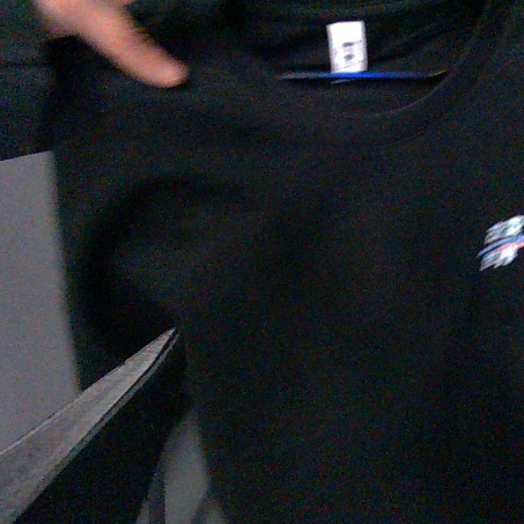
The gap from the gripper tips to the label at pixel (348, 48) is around 20.3 cm.
